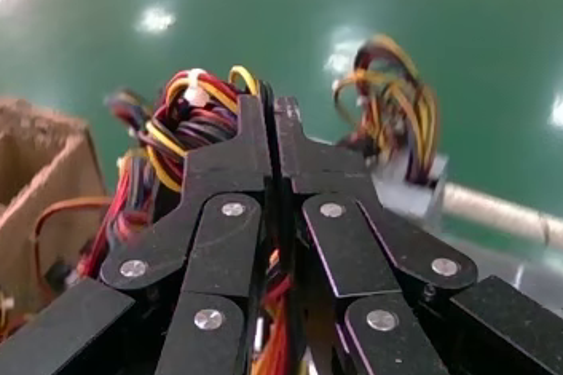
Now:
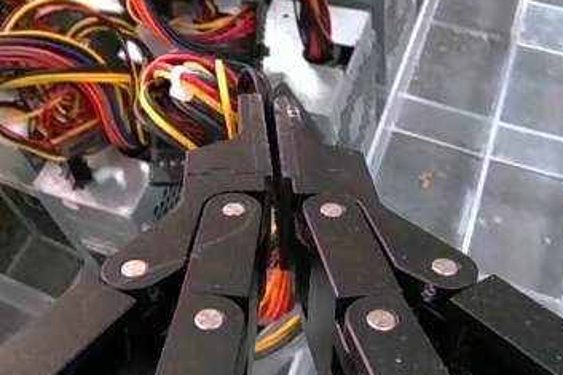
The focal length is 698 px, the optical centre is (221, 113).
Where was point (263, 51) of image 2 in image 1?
out of view
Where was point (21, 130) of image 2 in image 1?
out of view
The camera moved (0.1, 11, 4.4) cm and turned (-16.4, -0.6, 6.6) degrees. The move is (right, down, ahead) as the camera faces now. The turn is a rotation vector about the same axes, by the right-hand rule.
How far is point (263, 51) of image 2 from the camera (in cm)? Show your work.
In image 1: out of view, so can't triangulate
Estimated depth ~ 41.0 cm
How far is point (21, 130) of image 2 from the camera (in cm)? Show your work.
In image 1: out of view, so can't triangulate
Estimated depth ~ 38.6 cm
